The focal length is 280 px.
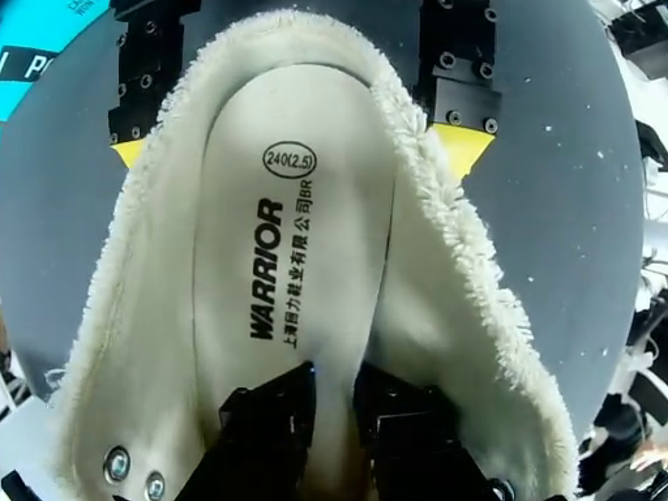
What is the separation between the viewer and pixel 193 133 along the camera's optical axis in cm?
7.8

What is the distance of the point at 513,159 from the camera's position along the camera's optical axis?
0.332 ft

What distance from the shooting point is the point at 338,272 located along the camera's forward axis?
0.09 meters

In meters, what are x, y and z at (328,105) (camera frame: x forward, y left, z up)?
(0.082, 0.002, 0.048)

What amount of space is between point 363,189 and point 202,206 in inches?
2.24

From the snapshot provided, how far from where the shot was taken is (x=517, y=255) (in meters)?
0.11

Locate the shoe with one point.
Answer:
[466, 296]

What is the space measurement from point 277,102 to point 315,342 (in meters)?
0.09

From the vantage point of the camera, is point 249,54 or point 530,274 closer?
point 249,54

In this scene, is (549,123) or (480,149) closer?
(480,149)

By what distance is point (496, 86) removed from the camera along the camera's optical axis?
0.316 ft

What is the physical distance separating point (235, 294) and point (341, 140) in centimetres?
6.5

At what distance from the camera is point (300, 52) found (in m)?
0.07

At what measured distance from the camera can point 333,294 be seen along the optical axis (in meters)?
0.10

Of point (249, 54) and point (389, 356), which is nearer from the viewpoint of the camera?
point (249, 54)

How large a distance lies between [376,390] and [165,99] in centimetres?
11.5

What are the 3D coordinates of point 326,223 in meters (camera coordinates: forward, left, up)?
(0.091, 0.002, 0.009)

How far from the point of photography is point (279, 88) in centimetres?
8.0
